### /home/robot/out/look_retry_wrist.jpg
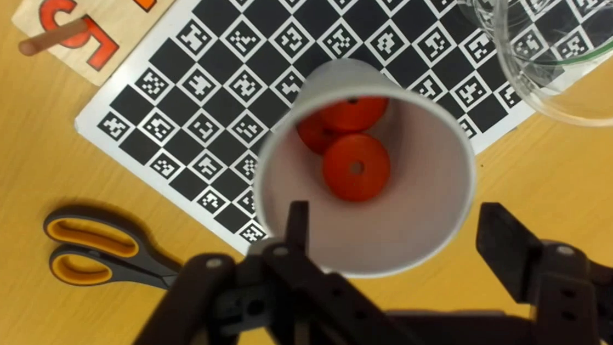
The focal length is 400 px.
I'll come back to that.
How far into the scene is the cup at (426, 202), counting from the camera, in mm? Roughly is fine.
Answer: 183 millimetres.
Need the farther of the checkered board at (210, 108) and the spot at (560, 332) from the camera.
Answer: The checkered board at (210, 108).
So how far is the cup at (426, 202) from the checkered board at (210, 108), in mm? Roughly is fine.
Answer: 147 millimetres.
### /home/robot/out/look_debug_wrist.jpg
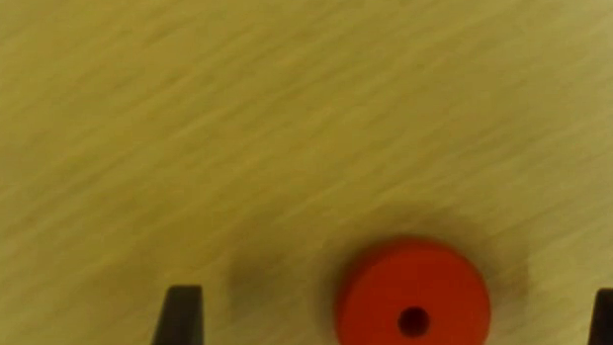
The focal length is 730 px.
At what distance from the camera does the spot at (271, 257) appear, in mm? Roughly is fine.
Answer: 175 millimetres.
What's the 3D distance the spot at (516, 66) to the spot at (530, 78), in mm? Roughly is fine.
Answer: 4 millimetres.
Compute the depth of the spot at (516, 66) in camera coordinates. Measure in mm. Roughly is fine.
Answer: 172 millimetres.
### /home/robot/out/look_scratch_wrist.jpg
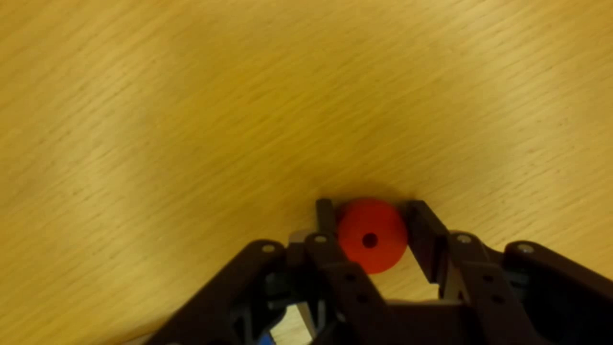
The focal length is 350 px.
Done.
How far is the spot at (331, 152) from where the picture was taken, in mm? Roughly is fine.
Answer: 167 millimetres.
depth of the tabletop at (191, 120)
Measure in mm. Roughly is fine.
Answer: 163 millimetres.
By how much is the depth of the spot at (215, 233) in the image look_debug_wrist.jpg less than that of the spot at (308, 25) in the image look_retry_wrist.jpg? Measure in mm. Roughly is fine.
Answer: 58 millimetres.
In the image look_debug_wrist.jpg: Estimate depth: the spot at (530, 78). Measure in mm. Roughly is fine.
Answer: 172 millimetres.
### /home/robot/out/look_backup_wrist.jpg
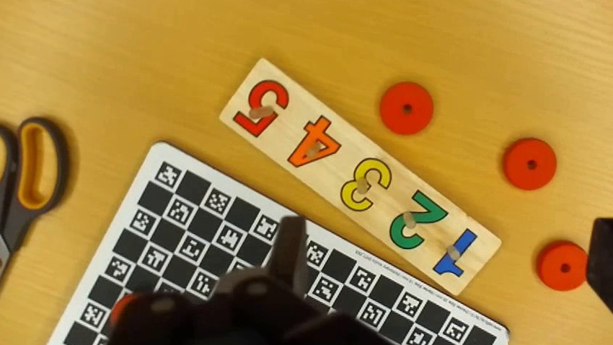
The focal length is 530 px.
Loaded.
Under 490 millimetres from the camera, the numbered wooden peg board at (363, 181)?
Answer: Yes.
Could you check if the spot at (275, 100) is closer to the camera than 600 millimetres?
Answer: Yes.
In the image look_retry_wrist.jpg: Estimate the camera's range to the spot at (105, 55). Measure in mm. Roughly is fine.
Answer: 239 millimetres.
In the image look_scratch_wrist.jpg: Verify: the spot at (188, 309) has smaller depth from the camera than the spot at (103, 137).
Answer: Yes.
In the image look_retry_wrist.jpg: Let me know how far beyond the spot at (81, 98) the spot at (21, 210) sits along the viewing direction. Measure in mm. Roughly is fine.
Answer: 43 millimetres.
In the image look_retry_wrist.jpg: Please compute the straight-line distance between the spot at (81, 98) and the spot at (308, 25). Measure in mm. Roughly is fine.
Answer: 149 millimetres.
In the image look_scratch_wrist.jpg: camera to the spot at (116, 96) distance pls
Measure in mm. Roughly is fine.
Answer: 160 millimetres.
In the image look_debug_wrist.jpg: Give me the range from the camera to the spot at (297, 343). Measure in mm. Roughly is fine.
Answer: 180 millimetres.
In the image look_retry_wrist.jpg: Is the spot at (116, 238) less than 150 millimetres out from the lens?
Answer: No.
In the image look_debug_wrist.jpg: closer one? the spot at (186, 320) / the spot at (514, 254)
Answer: The spot at (186, 320).
